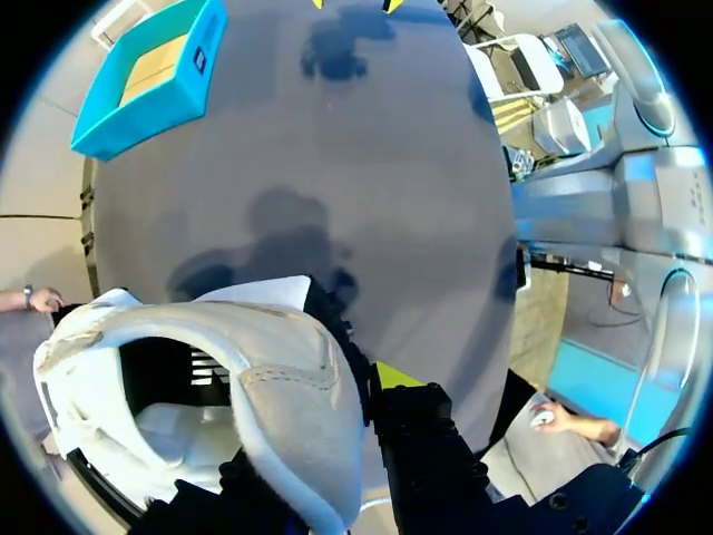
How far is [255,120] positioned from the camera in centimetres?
32.9

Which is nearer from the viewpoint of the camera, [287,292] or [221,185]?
[287,292]

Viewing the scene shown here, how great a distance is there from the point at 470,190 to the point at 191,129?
569mm

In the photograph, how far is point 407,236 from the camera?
0.406m

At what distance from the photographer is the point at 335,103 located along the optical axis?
35.2cm

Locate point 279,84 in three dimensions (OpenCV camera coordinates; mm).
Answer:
(-144, -360, 325)

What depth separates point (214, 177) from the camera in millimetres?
330

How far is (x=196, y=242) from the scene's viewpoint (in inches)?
13.30

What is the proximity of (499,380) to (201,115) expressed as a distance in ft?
3.053

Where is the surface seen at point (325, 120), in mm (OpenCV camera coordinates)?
(-51, -269, 353)

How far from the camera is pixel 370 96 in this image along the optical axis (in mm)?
361

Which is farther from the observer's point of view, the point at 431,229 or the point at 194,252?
the point at 431,229

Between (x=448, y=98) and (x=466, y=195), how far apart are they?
235mm

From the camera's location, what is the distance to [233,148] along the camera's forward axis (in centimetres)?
33.0

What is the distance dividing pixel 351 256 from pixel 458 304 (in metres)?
0.240

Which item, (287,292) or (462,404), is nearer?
(287,292)

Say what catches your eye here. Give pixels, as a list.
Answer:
- white shoe (280,373)

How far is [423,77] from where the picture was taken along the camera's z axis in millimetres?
372
